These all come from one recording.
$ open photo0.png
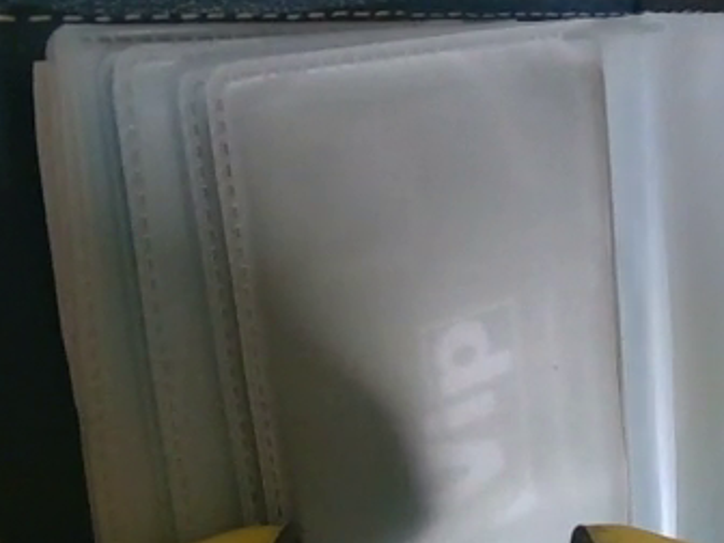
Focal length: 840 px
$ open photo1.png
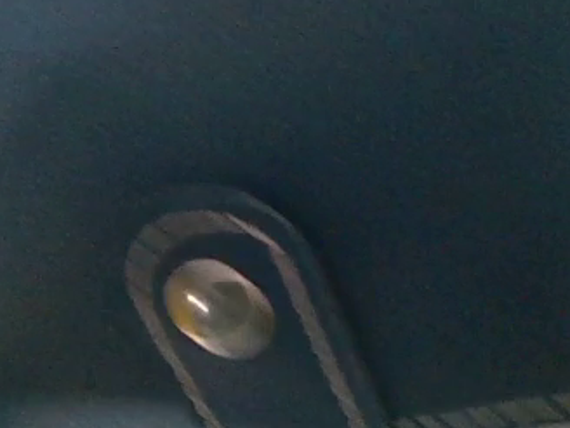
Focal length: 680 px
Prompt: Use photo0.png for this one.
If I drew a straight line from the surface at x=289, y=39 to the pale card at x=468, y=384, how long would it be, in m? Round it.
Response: 0.05

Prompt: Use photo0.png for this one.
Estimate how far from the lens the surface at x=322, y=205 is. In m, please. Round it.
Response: 0.09

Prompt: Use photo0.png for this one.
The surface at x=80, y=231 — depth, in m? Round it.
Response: 0.08

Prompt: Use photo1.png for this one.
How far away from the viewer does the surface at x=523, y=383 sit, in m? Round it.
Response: 0.08

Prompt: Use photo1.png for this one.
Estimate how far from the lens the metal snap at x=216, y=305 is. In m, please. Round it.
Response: 0.08

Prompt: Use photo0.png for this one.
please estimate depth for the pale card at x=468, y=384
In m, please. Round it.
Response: 0.10

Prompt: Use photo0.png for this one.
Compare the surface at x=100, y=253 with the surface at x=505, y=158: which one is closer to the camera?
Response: surface at x=100, y=253

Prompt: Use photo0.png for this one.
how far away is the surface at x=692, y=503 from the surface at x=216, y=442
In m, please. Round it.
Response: 0.08

